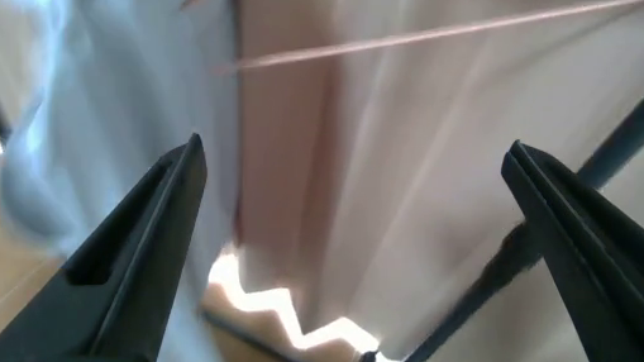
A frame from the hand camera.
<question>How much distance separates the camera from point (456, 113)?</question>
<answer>~52.4 cm</answer>
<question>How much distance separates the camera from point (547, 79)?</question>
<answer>~44.8 cm</answer>
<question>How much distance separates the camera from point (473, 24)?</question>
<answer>~43.9 cm</answer>
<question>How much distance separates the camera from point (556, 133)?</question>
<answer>~48.8 cm</answer>
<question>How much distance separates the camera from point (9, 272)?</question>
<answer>~102.5 cm</answer>
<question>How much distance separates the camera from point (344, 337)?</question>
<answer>~107.6 cm</answer>
